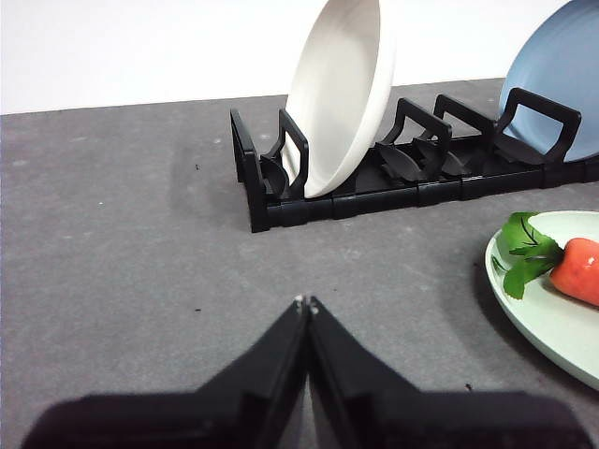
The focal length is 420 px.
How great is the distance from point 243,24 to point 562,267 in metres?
0.60

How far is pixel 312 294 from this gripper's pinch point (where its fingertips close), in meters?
0.19

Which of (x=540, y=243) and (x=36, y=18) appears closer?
(x=540, y=243)

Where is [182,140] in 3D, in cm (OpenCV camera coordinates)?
(-16.7, -11.4, 57.2)

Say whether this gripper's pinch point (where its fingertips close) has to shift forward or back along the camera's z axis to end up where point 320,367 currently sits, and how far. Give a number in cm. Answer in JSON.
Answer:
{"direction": "back", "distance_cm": 3.7}

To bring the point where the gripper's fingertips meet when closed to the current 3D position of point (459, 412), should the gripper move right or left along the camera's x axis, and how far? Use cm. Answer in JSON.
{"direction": "right", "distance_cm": 1.9}

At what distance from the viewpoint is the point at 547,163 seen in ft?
1.46

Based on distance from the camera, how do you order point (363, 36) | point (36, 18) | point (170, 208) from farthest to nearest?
point (36, 18)
point (170, 208)
point (363, 36)

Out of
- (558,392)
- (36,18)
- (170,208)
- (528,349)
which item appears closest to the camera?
(558,392)

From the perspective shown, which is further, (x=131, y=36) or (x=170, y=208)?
(x=131, y=36)

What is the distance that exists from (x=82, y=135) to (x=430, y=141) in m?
0.46

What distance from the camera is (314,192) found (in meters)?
0.38

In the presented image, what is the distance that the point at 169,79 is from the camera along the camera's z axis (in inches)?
27.92

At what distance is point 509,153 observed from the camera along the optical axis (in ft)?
1.60

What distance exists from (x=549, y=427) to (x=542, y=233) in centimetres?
33.4

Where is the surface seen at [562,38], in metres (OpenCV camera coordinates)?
(0.303, -0.221, 0.505)

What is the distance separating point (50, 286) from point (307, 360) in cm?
28.7

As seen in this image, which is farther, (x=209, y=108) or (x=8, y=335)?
(x=209, y=108)

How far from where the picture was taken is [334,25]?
0.42 m

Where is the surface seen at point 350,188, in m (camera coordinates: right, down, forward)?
(0.042, -0.035, 0.402)

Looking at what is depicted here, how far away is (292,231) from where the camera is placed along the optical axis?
388 mm

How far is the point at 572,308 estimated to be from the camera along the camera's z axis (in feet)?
0.98

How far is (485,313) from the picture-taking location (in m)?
0.30

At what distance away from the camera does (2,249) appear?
14.40 inches

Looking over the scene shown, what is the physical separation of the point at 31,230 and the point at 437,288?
0.36 m

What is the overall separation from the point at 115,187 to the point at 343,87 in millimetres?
263

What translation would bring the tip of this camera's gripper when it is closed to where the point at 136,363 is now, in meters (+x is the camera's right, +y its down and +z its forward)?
(-0.106, 0.059, 0.133)
